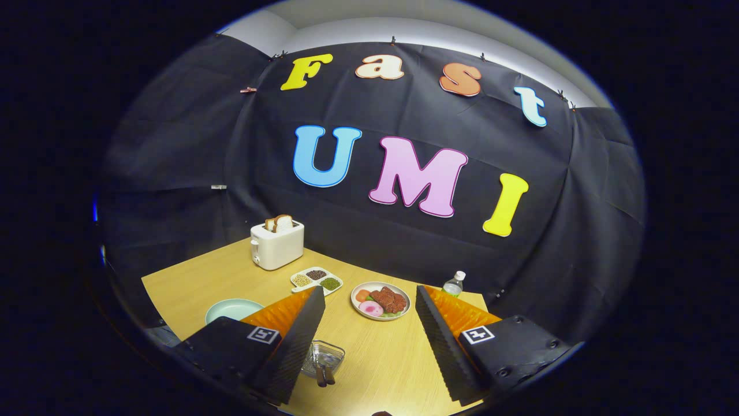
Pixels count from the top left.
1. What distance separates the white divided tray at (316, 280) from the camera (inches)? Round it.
~24 inches
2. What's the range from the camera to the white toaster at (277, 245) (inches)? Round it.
~24 inches
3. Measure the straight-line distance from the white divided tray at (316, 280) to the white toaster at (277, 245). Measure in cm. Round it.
~20 centimetres
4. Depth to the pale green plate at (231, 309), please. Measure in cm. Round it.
~34 centimetres
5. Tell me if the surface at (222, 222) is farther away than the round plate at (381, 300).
yes
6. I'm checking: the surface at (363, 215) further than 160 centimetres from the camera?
no
